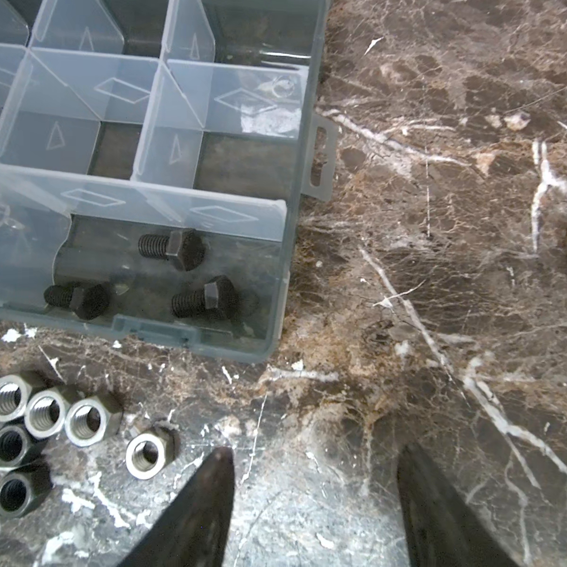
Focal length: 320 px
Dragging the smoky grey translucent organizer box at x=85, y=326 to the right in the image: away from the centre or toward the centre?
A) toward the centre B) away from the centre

A

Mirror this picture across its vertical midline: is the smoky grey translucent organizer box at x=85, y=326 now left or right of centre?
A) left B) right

B

